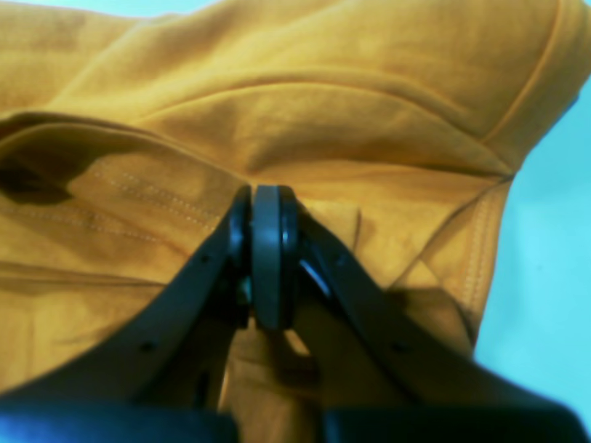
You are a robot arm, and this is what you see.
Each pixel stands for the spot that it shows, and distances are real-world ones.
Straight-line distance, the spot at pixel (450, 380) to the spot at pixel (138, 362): 4.9 centimetres.
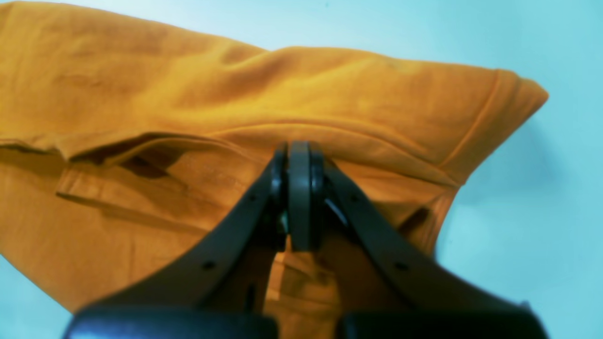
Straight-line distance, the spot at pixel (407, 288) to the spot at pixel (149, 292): 5.0 centimetres.
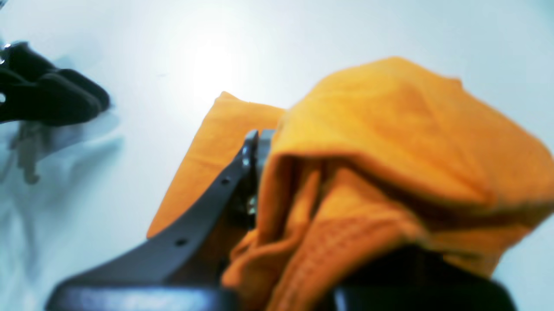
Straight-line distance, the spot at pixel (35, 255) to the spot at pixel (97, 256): 6.3 centimetres.
